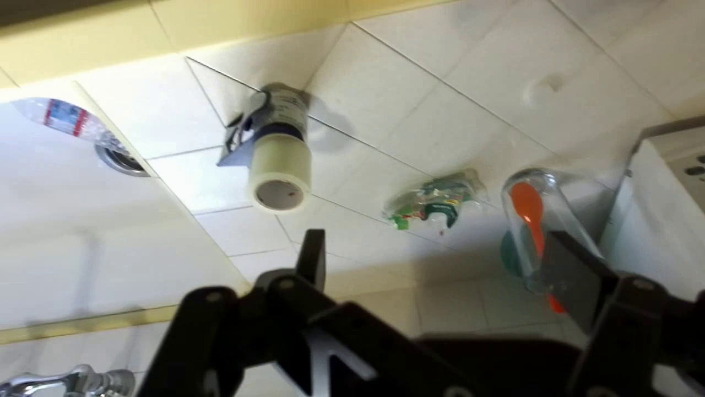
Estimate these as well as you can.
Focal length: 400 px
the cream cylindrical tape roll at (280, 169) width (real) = 5.4 cm.
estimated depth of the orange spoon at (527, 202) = 49.5 cm.
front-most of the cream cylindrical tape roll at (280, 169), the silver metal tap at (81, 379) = The cream cylindrical tape roll.
